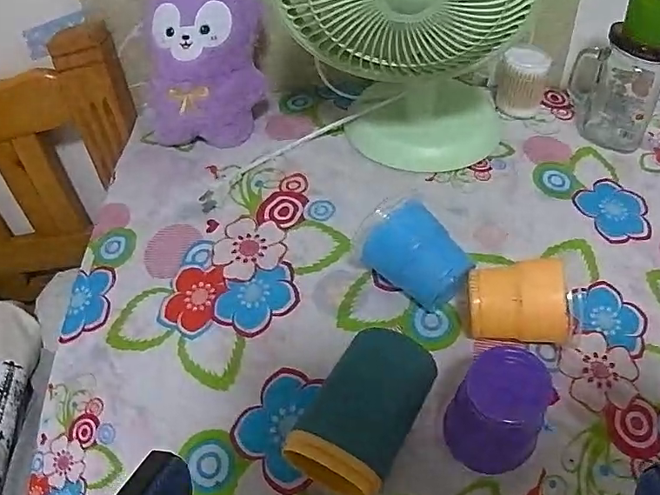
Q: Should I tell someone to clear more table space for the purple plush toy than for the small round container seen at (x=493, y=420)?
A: Yes.
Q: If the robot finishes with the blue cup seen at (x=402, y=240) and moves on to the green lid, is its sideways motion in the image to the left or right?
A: Right.
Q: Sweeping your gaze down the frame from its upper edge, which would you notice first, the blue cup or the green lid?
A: The green lid.
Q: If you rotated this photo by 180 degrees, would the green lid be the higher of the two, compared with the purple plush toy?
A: No.
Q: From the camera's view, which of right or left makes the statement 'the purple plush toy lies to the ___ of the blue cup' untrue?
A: Right.
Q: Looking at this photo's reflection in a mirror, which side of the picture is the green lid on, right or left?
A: Left.
